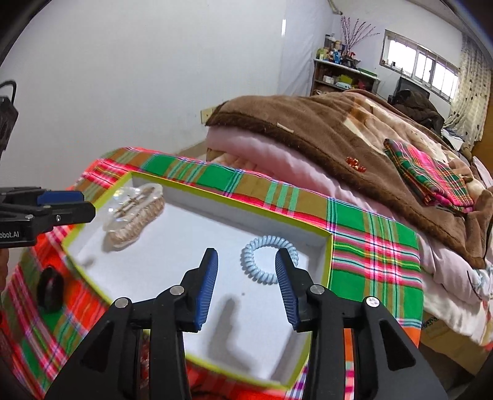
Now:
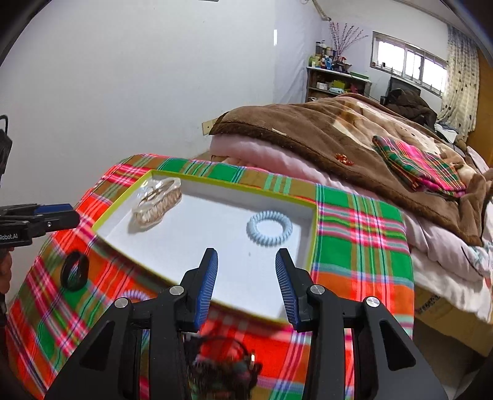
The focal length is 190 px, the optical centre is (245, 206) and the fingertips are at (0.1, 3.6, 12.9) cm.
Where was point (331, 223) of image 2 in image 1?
[344, 252]
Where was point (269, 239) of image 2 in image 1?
[269, 276]
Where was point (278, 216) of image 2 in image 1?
[281, 242]
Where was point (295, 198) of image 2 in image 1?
[303, 222]
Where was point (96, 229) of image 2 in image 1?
[68, 243]
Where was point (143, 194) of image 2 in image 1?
[117, 205]
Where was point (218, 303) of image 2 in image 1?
[198, 363]
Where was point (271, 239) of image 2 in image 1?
[271, 276]
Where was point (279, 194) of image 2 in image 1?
[283, 213]
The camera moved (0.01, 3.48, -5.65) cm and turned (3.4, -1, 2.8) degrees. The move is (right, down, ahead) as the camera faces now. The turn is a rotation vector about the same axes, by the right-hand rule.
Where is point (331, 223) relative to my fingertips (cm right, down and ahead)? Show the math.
In image 1: (344, 252)
Lens distortion: too large to triangulate
Depth ≈ 24.4 cm
Right of the camera ≈ 12.0 cm
Down from the camera ≈ 2.3 cm
From the fingertips = (right, down, depth) - fingertips = (12.0, 2.3, 24.4) - (0.1, 3.6, 12.9) = (11.9, -1.3, 11.5) cm
Between the fingers? no
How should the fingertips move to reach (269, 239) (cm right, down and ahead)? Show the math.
In image 1: (269, 276)
Lens distortion: small
With the camera's turn undone = (269, 276) rotated by (-3.4, 1, -2.8) degrees = (277, 288)
Parallax in y = 288 - 239 = 49 px
Pixels from centre = 288 - 206 = 82 px
Depth = (focal length * move down - pixels from centre * move ahead) / parallax = (190 * 3.48 - 82 * (-5.65)) / 49 = (661.2 - (-463.3)) / 49 = 1124.5 / 49 = 22.9 cm
Right of the camera = (x - centre x) * depth / focal length = (269 - 245) * 22.9 / 190 = 2.9 cm
Down from the camera = (y - centre y) * depth / focal length = (239 - 206) * 22.9 / 190 = 4.0 cm
From the fingertips = (right, down, depth) - fingertips = (2.9, 4.0, 22.9) - (0.1, 3.6, 12.9) = (2.8, 0.4, 10.0) cm
Between the fingers? no
